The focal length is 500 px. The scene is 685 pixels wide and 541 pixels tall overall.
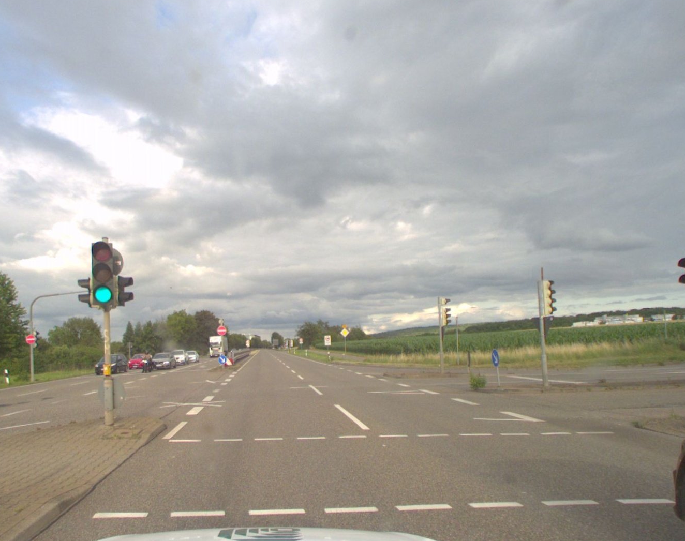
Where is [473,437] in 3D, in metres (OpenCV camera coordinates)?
(2.08, 2.70, 8.39)

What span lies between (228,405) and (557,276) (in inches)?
450

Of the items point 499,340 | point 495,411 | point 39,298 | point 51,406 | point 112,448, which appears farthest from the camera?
point 499,340

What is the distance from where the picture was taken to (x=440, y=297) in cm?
2559

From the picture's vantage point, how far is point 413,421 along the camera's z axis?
32.7ft

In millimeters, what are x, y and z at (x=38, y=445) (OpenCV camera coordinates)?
(-4715, 2649, 6859)

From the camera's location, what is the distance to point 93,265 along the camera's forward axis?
27.9 ft

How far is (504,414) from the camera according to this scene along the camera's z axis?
11397 mm

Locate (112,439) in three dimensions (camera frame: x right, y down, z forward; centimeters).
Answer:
(-371, 267, 736)

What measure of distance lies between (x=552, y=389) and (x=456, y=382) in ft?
15.2

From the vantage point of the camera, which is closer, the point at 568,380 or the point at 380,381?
the point at 568,380

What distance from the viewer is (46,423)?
9.40 meters

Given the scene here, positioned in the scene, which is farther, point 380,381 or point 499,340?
point 499,340

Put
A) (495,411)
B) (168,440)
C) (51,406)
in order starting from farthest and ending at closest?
(51,406)
(495,411)
(168,440)

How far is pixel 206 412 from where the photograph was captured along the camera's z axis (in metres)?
11.2

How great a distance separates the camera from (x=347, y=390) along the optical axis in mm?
17199

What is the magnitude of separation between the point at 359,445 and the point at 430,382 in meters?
13.9

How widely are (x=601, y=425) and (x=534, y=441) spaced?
8.64ft

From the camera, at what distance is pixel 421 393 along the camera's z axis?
1611cm

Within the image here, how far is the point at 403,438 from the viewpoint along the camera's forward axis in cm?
810

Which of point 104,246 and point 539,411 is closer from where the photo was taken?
point 104,246

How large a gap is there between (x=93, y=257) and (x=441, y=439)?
6.69m

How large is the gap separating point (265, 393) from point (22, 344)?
28.8m
